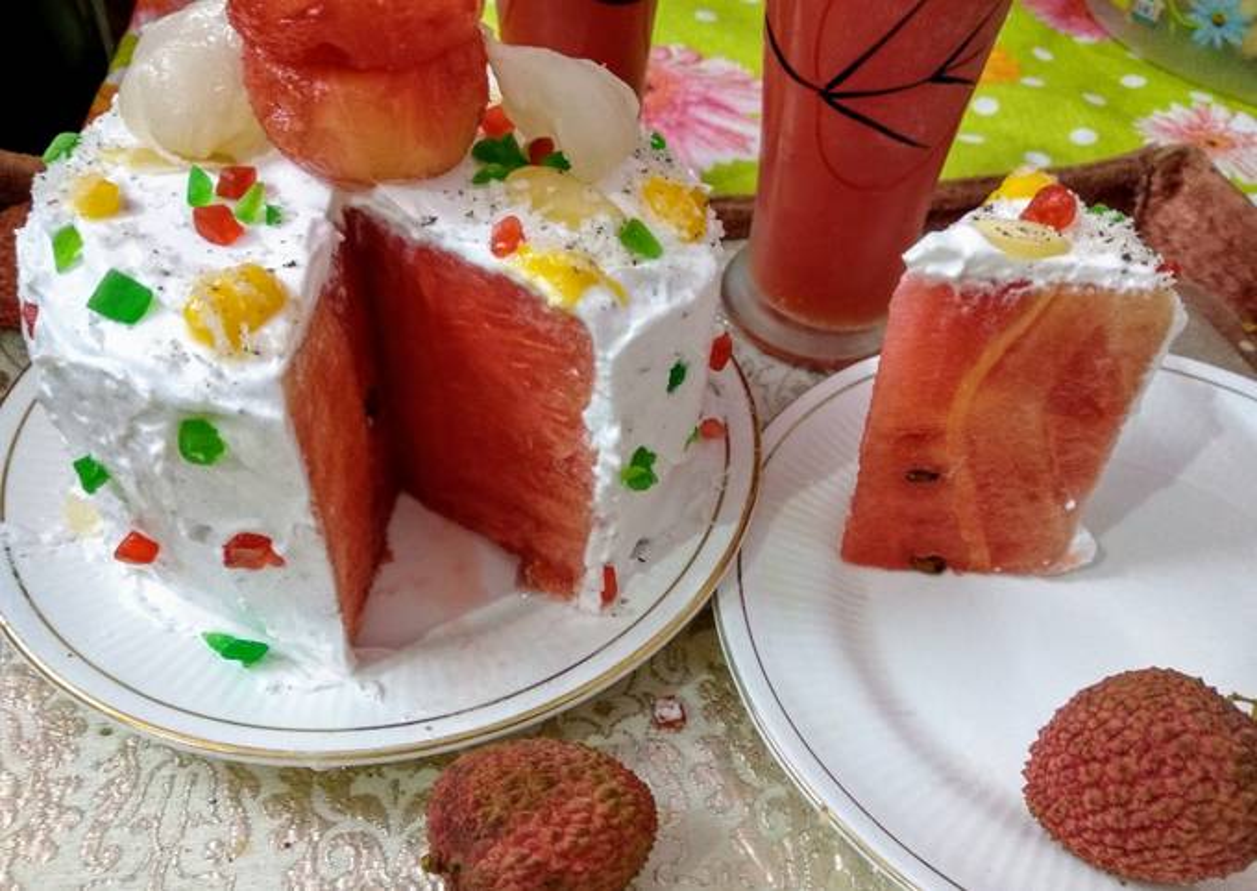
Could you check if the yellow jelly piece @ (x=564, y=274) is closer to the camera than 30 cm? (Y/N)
N
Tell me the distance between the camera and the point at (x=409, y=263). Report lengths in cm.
41.5 cm
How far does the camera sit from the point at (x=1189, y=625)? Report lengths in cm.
44.0 cm
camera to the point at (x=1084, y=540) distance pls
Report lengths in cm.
45.1 cm
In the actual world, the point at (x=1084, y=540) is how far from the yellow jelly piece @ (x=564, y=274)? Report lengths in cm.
14.4 cm
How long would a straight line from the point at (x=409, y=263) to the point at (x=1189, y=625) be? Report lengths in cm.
19.3 cm
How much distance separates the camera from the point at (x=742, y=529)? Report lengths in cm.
44.3 cm
